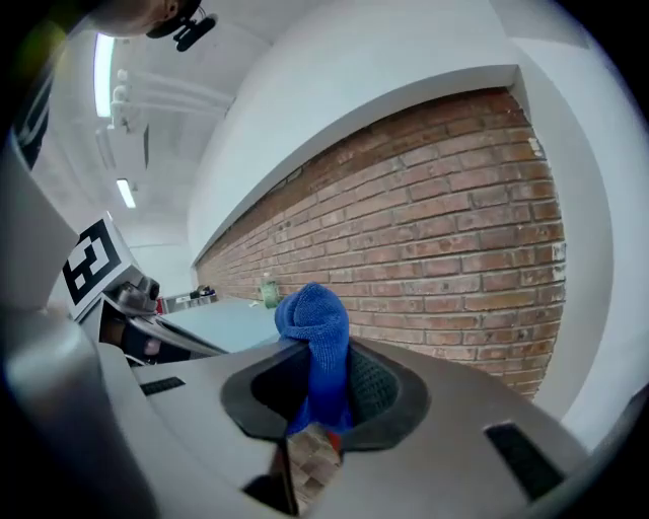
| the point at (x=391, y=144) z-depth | 44.0 centimetres |
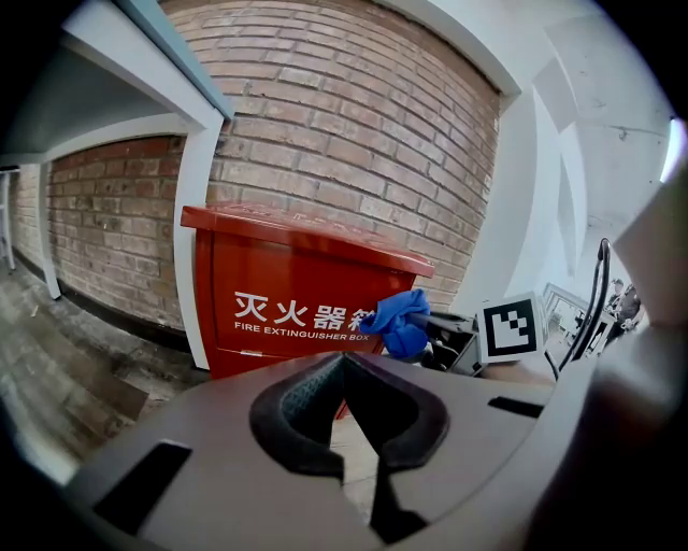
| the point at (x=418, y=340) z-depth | 23.0 centimetres |
